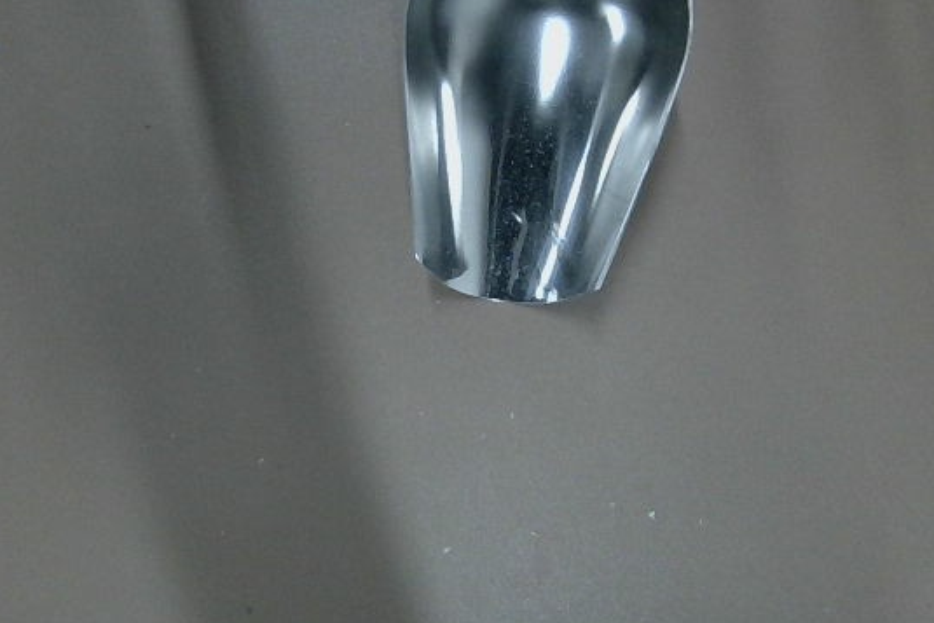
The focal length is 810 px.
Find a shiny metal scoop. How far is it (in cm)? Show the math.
Position in the image: (550, 23)
Opposite edges: (407, 89), (676, 89)
Apparent span = 676 - 407 = 269 px
Real span ≈ 9.3 cm
Depth = focal length * real span / apparent span = 810 * 9.3 / 269 = 28.0 cm
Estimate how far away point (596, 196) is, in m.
0.289
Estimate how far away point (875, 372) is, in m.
0.314
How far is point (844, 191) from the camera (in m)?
0.309
